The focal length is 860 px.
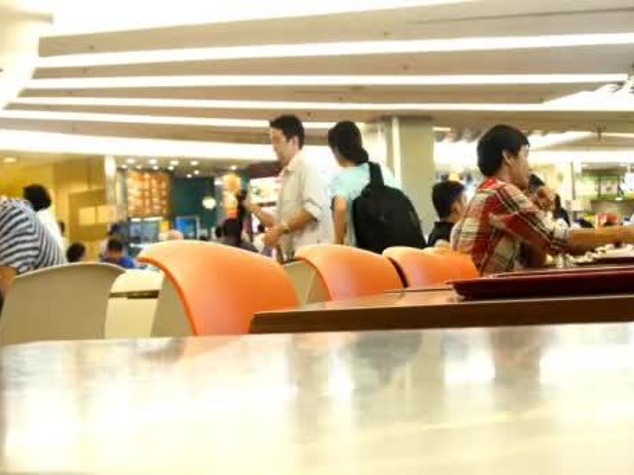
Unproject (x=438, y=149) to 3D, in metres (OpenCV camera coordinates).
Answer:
(2.34, -1.70, 16.58)

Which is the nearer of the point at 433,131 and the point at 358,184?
the point at 358,184

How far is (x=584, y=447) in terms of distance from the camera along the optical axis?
10.6 inches

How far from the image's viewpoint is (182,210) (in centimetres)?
1785

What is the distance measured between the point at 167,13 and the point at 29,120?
5366 mm

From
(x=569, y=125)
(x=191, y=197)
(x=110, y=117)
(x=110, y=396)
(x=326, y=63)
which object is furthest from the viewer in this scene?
(x=191, y=197)

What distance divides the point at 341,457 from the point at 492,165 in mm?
2886

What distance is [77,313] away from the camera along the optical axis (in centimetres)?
246

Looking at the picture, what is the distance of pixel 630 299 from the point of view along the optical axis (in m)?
0.91

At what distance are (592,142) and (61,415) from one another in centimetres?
1758

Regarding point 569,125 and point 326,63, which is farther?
point 569,125

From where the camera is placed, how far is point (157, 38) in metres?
7.40

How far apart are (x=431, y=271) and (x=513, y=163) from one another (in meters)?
0.85

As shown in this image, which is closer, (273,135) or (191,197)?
(273,135)

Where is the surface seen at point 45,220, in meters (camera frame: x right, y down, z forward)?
(-1.49, -0.10, 4.74)

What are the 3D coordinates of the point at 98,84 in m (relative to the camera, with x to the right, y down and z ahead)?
(-2.34, -1.64, 9.27)

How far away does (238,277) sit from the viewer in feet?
4.25

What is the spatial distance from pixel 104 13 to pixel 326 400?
7.15 meters

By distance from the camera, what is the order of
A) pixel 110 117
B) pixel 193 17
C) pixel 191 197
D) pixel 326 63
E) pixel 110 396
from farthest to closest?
pixel 191 197, pixel 110 117, pixel 326 63, pixel 193 17, pixel 110 396

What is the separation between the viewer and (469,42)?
816cm

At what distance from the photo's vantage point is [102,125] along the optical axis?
12.3 metres

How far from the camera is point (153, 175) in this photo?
16808 mm

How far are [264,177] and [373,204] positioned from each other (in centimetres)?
720
